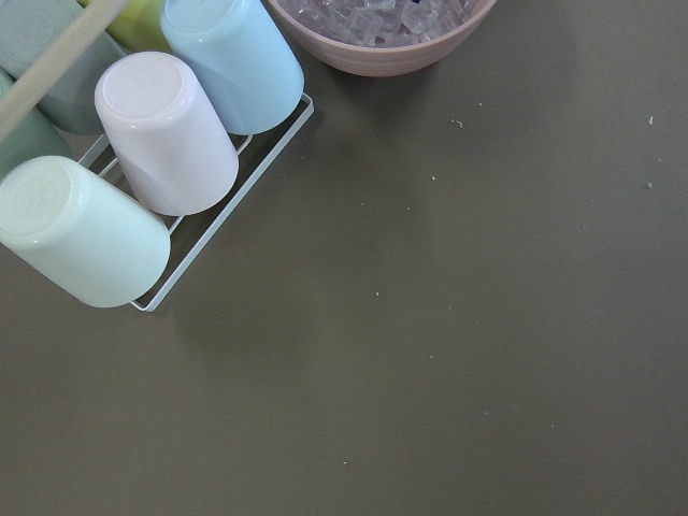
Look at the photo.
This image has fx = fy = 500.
Identify whichever of the spot at pixel <12, 96> and the spot at pixel <110, 315> lies farther from the camera.
spot at pixel <110, 315>
distance camera the cup rack near <206, 239>
Report lengths in mm. Roughly is fine.
423
Checking: how far is the spot at pixel <575, 215> from my camera right now in mm? Roughly is fine.
419
Based on this photo, what's the distance between the spot at pixel <486, 475> and the cup rack near <206, 239> in mm? Roughly is fine.
293
please estimate depth for the spot at pixel <486, 475>
Report lengths in mm. Roughly is fine.
385
Distance of the spot at pixel <613, 446> from the lens in mm? Roughly is fine.
385
Need depth of the spot at pixel <350, 382> from the camera. Report lengths in mm. Roughly is fine.
401
